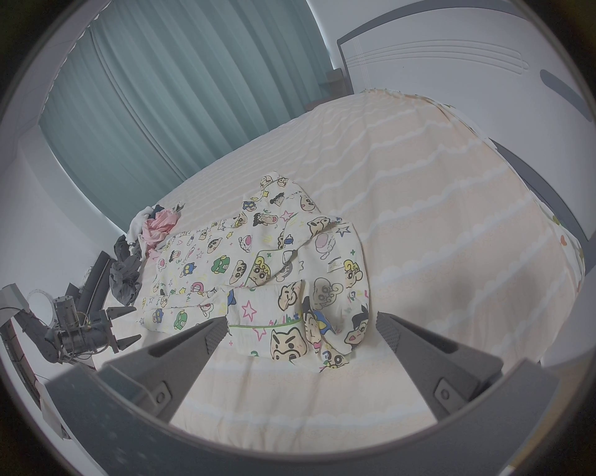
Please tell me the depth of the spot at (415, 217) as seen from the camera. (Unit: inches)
From where the picture was taken, the spot at (415, 217) is about 8 inches away.

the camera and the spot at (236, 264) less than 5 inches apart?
no

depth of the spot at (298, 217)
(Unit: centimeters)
Relative to the camera, the spot at (298, 217) sits at a depth of 29 centimeters.

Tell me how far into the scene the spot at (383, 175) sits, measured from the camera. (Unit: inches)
Seen from the camera, the spot at (383, 175) lies at a depth of 10 inches.

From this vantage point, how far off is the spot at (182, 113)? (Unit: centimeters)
The distance from the camera to the spot at (182, 113) is 97 centimeters.

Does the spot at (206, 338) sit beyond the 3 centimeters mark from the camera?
yes

